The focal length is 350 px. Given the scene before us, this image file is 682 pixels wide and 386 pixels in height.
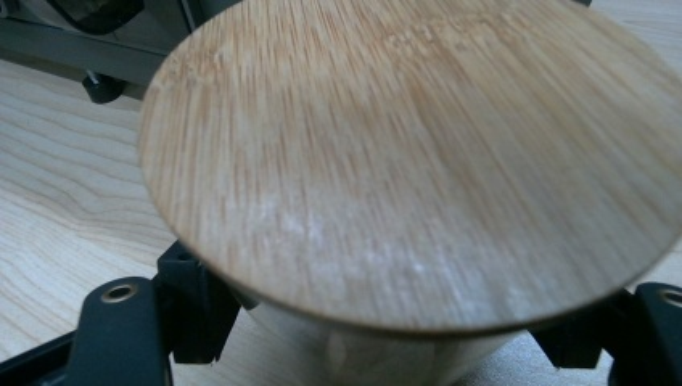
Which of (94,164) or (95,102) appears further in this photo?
(95,102)

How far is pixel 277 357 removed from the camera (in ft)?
0.351

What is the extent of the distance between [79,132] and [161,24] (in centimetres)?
9.0

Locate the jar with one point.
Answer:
(419,200)

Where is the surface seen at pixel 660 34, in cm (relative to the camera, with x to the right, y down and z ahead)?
(19.0, -9.4, 20.8)

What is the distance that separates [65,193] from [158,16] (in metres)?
0.089

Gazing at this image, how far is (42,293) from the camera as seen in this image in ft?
0.405

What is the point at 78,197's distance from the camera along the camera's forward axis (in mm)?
150

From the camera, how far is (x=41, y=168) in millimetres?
162

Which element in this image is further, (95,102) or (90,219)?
(95,102)

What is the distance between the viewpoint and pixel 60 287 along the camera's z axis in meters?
0.125

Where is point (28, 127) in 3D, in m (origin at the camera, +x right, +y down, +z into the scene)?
(-0.162, -0.034, 0.180)

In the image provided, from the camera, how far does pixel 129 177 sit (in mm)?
156

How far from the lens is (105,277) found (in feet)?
0.415

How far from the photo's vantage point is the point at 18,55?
0.225 meters

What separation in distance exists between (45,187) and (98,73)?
67mm

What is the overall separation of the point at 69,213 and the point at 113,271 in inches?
1.57

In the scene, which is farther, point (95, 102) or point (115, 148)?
point (95, 102)
